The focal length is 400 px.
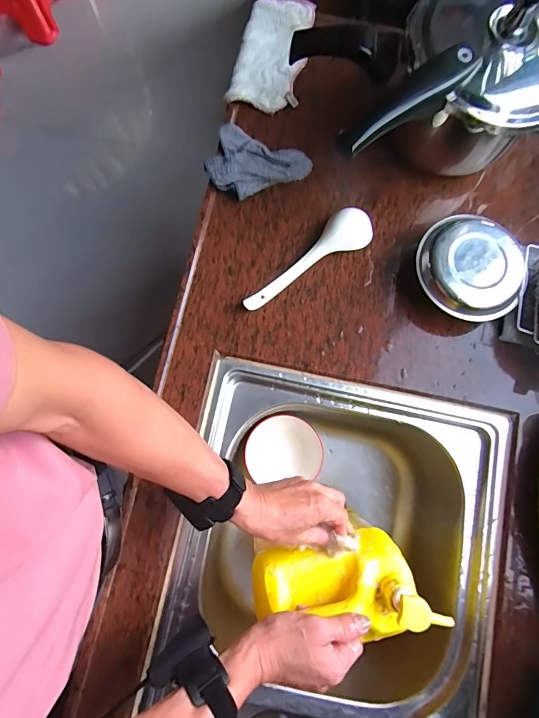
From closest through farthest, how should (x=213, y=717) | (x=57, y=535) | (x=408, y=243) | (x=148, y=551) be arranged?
(x=57, y=535)
(x=213, y=717)
(x=148, y=551)
(x=408, y=243)

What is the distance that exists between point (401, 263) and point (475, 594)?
45.9 cm

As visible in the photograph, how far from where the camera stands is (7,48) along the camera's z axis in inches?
58.18

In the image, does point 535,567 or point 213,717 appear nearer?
point 213,717

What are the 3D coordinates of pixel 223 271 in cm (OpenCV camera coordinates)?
(-6.8, -12.9, 58.2)

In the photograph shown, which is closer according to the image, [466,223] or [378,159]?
[466,223]

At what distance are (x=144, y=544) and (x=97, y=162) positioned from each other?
1666 mm

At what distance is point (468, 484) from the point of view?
555 millimetres

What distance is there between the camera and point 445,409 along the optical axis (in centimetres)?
55.2

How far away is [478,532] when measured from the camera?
1.761ft

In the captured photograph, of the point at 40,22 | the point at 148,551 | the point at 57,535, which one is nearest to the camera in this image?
the point at 57,535

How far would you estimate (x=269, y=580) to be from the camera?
1.522ft

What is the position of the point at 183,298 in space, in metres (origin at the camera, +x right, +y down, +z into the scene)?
(-0.122, -0.087, 0.567)

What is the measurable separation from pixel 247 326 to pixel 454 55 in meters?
0.399

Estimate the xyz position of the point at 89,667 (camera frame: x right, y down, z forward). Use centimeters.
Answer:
(-21.6, 37.2, 47.7)

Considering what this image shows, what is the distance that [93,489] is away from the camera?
0.353m

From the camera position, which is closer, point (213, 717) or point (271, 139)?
point (213, 717)

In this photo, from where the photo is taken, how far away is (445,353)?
0.566m

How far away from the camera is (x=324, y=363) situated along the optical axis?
0.557 m

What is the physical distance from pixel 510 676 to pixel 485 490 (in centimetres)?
21.6

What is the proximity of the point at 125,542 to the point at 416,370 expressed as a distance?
450mm

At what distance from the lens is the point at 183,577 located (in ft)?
1.681

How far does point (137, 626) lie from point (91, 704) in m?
0.095
